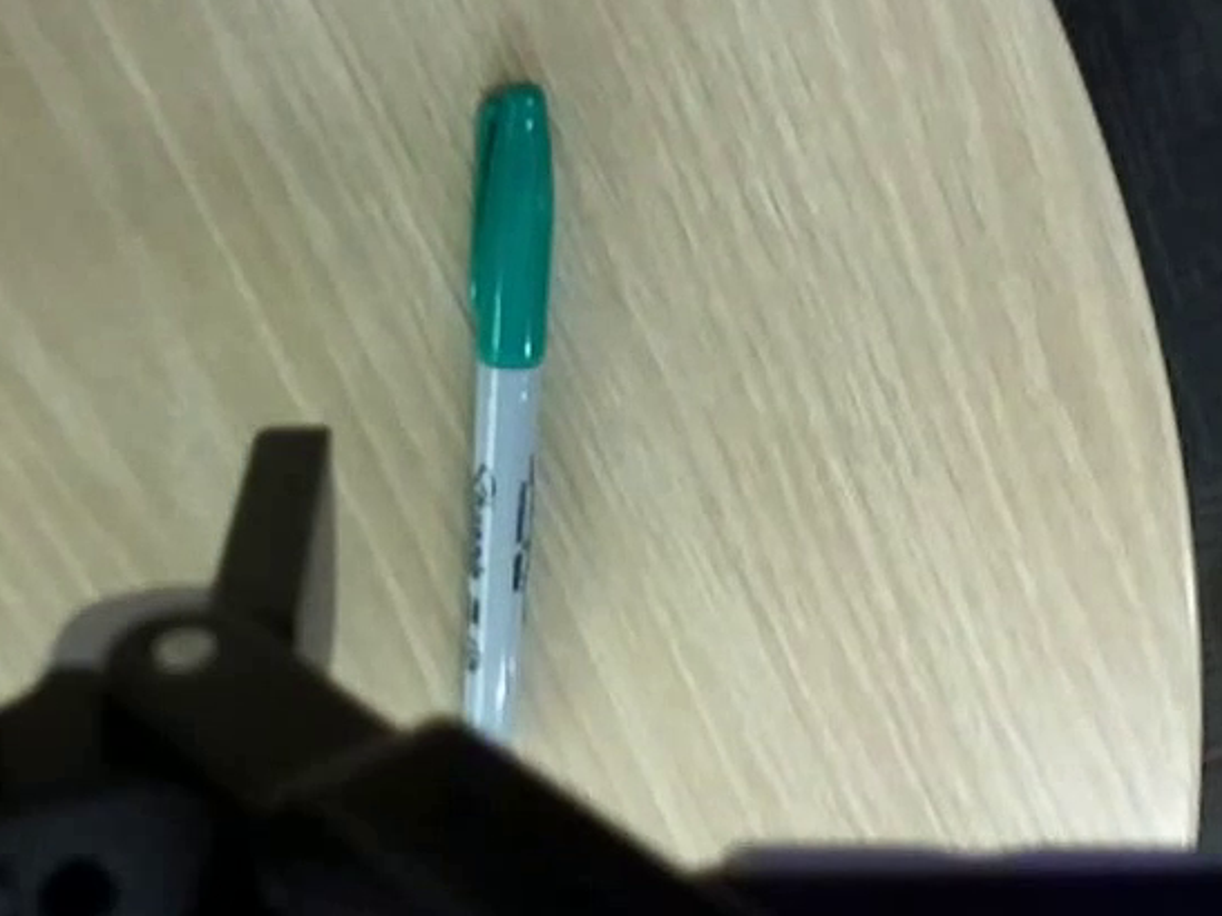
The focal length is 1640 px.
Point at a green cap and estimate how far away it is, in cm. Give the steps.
Location: (512, 206)
Edges: (505, 368), (519, 84)
Size in the image = √((519 - 505)² + (368 - 84)²) = 284 px
Real size ≈ 5.2 cm
Distance = focal length · real size / size in the image = 1640 · 5.2 / 284 = 30.0 cm
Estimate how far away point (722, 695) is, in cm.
33.9
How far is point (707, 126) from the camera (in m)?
0.30
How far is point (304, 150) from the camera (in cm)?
29.8
